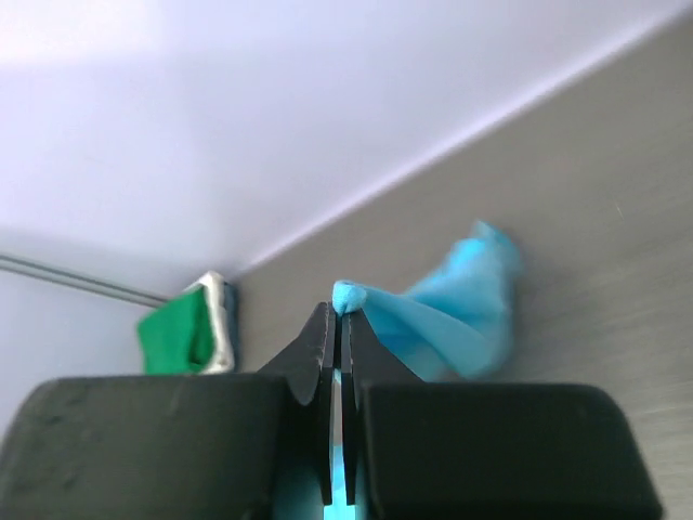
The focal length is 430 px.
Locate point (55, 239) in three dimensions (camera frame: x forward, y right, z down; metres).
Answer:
(0.826, -0.575, -0.038)

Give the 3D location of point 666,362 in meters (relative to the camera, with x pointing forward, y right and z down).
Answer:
(0.399, 0.303, 0.098)

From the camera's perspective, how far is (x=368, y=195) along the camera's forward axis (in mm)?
759

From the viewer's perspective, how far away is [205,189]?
72.5 cm

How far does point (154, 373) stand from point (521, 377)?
693mm

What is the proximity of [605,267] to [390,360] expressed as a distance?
458 millimetres

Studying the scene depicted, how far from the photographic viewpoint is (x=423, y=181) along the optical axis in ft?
2.238

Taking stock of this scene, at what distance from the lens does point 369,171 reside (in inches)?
28.34

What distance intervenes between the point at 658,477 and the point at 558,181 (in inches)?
13.00

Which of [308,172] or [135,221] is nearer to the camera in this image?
[308,172]

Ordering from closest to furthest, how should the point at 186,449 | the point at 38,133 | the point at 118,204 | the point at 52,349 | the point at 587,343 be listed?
the point at 186,449 → the point at 587,343 → the point at 38,133 → the point at 118,204 → the point at 52,349

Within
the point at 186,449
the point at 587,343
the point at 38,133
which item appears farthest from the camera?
the point at 38,133

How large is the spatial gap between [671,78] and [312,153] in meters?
0.469

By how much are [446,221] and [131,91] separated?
1.525ft

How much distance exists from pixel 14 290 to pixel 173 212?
389 mm

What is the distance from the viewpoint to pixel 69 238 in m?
0.826

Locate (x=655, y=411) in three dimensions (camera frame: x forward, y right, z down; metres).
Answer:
(0.393, 0.288, 0.142)

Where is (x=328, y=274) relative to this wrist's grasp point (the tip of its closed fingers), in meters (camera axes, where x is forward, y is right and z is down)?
(0.616, -0.032, 0.009)

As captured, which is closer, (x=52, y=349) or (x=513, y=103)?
(x=513, y=103)

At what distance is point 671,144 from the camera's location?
45.6 cm

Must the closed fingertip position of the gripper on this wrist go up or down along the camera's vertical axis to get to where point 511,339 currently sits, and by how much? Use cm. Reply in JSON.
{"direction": "down", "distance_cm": 7.8}

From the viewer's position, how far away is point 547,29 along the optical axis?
1.690 feet

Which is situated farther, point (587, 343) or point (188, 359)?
point (188, 359)

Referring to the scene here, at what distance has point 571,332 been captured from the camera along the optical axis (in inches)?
18.23

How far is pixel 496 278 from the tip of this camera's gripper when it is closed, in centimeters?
39.6

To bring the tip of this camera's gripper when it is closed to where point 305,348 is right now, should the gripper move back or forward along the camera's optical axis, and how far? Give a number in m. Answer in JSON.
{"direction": "back", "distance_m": 0.052}

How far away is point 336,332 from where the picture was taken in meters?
0.113
